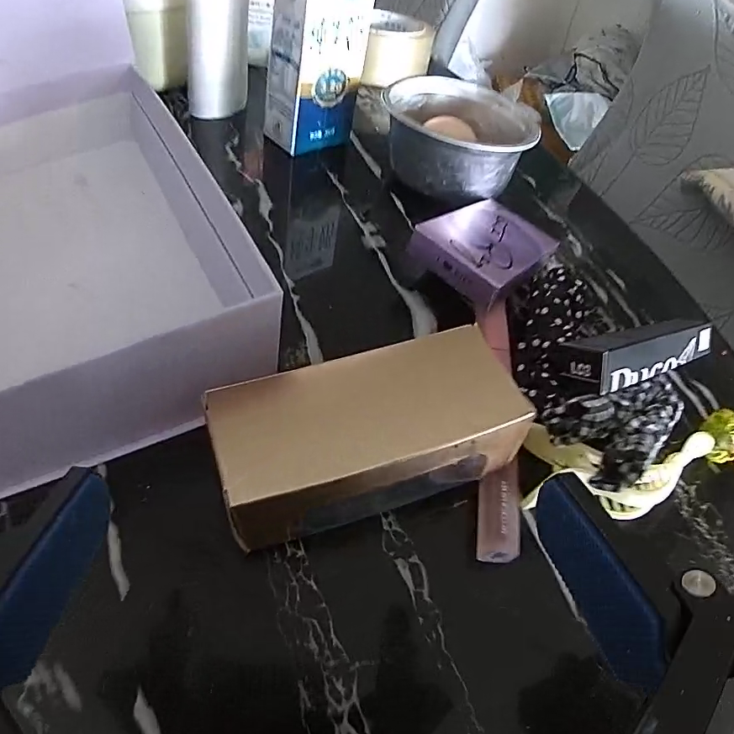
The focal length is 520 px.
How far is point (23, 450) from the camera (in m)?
0.15
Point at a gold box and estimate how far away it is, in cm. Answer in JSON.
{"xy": [362, 444], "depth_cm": 15.1}
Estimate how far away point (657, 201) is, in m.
0.43
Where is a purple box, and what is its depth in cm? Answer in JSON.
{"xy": [480, 250], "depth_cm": 23.4}
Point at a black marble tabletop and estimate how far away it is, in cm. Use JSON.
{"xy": [320, 696], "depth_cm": 13.4}
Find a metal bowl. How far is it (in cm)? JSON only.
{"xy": [461, 145], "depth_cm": 25.7}
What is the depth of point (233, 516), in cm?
14.2
